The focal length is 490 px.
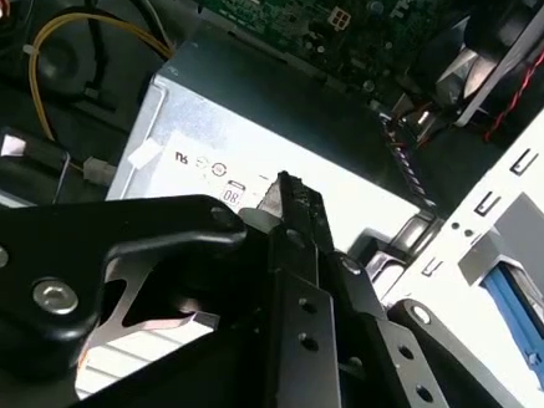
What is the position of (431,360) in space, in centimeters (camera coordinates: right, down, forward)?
(3.3, 3.3, 10.2)

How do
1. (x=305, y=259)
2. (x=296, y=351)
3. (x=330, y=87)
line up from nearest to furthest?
(x=296, y=351), (x=305, y=259), (x=330, y=87)

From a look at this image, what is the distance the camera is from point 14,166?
22.2 cm

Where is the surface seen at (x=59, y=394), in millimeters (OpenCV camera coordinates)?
(-30, 27, 67)

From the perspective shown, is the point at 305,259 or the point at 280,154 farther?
the point at 280,154

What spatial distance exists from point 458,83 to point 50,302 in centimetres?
23.0

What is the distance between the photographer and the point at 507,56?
0.194 m

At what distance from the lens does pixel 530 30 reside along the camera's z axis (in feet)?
0.622

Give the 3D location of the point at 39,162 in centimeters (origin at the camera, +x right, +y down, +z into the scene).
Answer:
(-10.7, -1.9, 22.3)

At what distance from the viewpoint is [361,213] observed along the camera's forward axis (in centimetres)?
22.7

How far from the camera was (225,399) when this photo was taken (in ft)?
0.235

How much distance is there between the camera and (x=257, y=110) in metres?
0.225

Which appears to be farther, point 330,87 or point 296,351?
point 330,87

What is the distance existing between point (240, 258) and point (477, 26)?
7.08 inches

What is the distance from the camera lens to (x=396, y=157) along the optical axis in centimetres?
28.0

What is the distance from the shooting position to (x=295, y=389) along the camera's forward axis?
0.225 ft

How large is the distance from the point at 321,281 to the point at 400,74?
25.2 centimetres

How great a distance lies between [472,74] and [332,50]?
0.121m

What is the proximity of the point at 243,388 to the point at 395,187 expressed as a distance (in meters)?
0.173

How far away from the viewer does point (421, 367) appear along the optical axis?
8.7 centimetres

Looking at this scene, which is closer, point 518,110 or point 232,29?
point 518,110

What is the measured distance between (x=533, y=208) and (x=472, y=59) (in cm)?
14.2

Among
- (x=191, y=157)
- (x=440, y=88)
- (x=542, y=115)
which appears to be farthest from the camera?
(x=440, y=88)
